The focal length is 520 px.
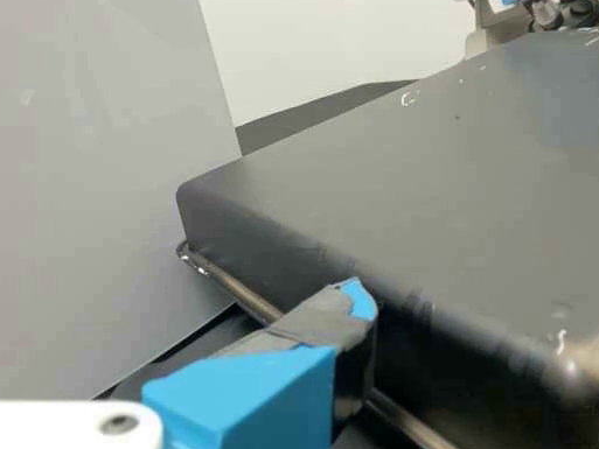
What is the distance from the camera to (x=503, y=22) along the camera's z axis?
0.68m

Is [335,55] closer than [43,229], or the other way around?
[43,229]

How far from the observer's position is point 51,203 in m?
0.29

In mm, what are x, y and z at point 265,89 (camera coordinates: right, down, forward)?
(-80, -319, 1240)

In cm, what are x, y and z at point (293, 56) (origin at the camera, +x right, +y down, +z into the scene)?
(-1.5, -39.1, 123.4)

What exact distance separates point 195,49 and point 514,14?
1.616 feet

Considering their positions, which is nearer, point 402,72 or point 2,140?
point 2,140

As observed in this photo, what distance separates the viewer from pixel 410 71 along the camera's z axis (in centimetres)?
120.3

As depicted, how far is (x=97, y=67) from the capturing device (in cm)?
30.2

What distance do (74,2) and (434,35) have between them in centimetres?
97.8

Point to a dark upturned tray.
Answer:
(467, 190)

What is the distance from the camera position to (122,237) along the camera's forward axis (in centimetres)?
32.4

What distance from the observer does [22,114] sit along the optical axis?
0.915 ft

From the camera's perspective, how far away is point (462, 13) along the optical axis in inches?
42.60

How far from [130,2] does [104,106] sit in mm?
63

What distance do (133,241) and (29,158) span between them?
78 mm

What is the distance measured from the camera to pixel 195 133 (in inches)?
13.75
